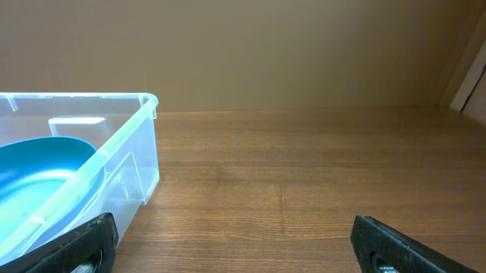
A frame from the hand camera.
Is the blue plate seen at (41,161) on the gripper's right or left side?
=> Left.
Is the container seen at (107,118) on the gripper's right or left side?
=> Left.
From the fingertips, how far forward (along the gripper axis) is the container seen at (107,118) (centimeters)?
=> About 28.3 cm.
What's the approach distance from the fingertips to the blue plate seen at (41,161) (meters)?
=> About 0.235 m.
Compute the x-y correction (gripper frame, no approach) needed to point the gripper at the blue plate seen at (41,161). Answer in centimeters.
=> Left 29.3 cm; down 11.2 cm.
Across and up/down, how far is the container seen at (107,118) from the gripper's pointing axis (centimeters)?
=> Left 20.9 cm; down 6.3 cm.
